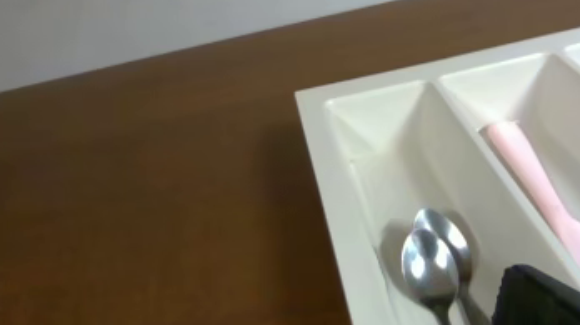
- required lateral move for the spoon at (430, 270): Right
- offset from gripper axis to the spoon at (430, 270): Right: 9cm, down: 12cm
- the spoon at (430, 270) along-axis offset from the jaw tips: 14cm
